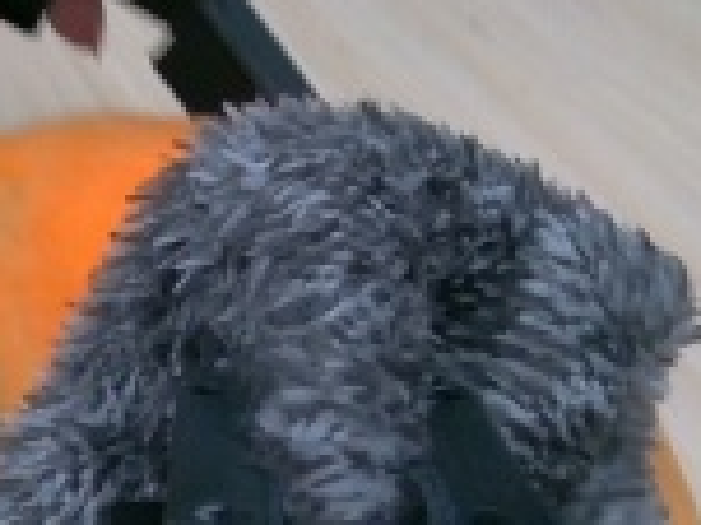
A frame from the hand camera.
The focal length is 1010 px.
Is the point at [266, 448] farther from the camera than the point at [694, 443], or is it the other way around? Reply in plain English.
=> That would be the point at [694, 443].
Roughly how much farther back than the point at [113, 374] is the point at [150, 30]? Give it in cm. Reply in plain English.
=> 28.7 cm, approximately.
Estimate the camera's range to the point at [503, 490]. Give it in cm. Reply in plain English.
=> The camera is 7.6 cm from the point at [503, 490].
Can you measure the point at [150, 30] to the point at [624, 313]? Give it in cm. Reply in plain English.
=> It comes to 30.9 cm.
